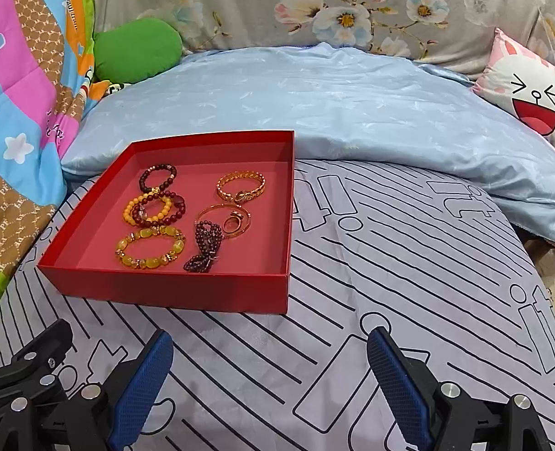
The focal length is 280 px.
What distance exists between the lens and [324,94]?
1.715 feet

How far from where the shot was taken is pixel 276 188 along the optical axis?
33.7 cm

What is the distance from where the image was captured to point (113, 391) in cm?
6.5

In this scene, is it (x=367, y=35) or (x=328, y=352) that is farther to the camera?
(x=367, y=35)

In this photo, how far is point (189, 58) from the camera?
910mm

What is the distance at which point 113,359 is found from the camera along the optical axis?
0.594ft

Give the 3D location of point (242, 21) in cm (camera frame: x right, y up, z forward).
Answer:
(-12.3, 77.2, 85.2)

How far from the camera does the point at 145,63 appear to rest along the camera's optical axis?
771 millimetres

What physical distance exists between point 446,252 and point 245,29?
3.390 ft

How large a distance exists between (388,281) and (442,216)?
13.3cm

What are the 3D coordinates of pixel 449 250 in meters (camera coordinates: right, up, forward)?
(0.179, -0.021, 0.256)

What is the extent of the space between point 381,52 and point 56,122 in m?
1.091

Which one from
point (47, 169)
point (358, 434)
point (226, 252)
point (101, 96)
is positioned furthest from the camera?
point (101, 96)

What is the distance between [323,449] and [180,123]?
46.7cm

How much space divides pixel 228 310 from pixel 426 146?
36.1 cm

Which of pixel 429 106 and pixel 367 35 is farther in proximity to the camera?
pixel 367 35

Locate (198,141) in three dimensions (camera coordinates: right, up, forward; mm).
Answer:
(-106, 117, 367)

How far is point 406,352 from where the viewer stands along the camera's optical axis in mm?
182

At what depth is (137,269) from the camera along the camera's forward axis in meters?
0.252

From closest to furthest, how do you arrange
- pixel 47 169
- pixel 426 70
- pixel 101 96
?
1. pixel 47 169
2. pixel 101 96
3. pixel 426 70

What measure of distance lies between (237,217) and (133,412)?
24.1cm

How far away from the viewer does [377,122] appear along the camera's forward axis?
1.377 ft

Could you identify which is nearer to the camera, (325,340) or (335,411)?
(335,411)
